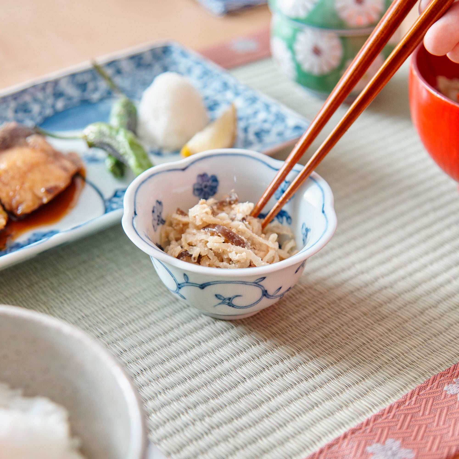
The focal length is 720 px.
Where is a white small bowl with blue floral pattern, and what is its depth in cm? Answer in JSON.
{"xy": [217, 183], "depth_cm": 35.2}
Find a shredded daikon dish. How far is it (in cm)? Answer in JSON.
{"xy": [225, 236], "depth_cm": 32.1}
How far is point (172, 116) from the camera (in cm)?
42.8
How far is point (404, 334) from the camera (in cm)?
33.1
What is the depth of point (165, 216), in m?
0.343
